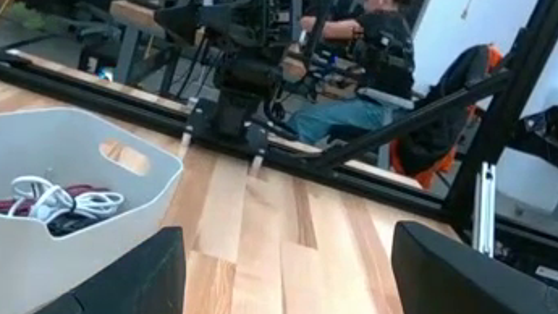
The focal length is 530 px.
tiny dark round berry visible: no
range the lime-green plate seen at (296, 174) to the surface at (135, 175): not in view
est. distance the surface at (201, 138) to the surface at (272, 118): 136mm
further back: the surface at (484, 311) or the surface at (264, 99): the surface at (264, 99)
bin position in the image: (8, 271)
